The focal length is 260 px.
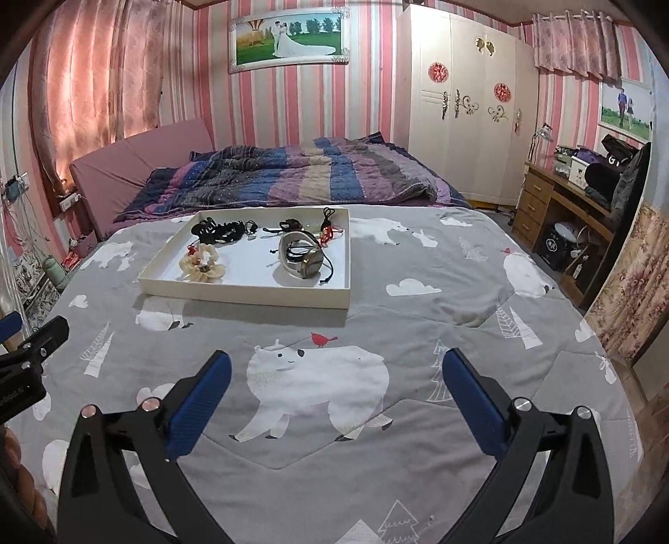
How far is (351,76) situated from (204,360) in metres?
3.018

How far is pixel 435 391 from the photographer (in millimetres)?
231

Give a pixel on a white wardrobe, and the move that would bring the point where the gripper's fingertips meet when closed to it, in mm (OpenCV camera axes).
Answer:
[468,105], offset (1313, -1704, 1750)

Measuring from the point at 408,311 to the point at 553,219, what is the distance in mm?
2303

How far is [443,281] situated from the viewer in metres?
0.369

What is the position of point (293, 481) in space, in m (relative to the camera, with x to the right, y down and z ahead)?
(-0.035, 0.172, 0.162)

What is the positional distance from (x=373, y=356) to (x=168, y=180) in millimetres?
1840

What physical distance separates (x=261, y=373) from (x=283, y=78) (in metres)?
3.028

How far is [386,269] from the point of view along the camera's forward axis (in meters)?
0.394

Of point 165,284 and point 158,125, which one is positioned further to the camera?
point 158,125

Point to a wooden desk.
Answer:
(560,209)

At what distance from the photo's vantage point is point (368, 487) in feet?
0.519

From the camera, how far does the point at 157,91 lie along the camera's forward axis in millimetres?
1396

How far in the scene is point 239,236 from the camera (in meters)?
0.458

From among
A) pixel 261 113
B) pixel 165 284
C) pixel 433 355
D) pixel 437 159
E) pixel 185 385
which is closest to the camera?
pixel 185 385

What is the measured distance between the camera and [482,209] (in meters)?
2.541

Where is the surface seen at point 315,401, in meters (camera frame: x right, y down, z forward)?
(-0.019, 0.121, 0.227)

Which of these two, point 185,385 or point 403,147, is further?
point 403,147

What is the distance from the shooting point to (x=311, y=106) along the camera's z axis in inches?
95.60
